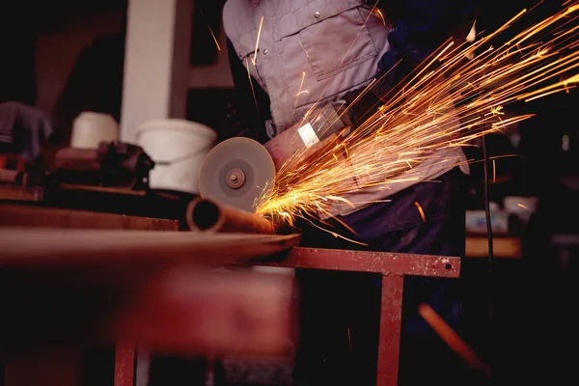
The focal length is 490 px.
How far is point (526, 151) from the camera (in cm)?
264.6
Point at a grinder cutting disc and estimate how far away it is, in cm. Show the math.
Position in the image: (236, 174)
Endpoints: (199, 190), (271, 159)
Apparent size = sqrt((271 - 199)**2 + (190 - 159)**2) = 78 px
Physical size ~ 19.8 cm
Distance = focal length * physical size / apparent size = 490 * 19.8 / 78 = 124.4 cm
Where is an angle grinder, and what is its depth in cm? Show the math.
Position in the image: (261, 161)
Endpoints: (201, 194), (344, 115)
Apparent size = sqrt((344 - 201)**2 + (194 - 115)**2) = 163 px
Physical size ~ 41.8 cm
Distance = focal length * physical size / apparent size = 490 * 41.8 / 163 = 125.7 cm
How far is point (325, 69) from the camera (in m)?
1.37
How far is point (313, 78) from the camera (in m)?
1.38
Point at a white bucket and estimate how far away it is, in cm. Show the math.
Position in the image: (176, 152)
Endpoints: (169, 119), (183, 191)
Apparent size = sqrt((183 - 169)**2 + (191 - 119)**2) = 73 px
Physical size ~ 33.9 cm
Distance = focal length * physical size / apparent size = 490 * 33.9 / 73 = 227.5 cm
